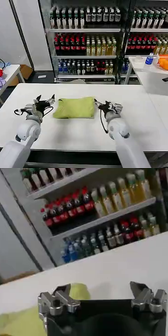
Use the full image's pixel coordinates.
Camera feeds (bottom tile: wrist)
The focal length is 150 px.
**Question:** How far does the spot at pixel (154, 244) lie from the point of view of this shot (cm)? A rough figure will do.
**Answer:** Depth: 42 centimeters.

**Question:** Quick one: depth of the spot at pixel (92, 207) (cm)? A rough figure will do.
**Answer:** 117 centimeters, roughly.

**Question:** is the spot at pixel (25, 221) behind the spot at pixel (104, 296) depth-wise
Reply YES or NO.
**Answer:** YES

**Question:** What's the depth to the spot at pixel (45, 279) (cm)? A rough figure will do.
**Answer:** Around 52 centimeters.

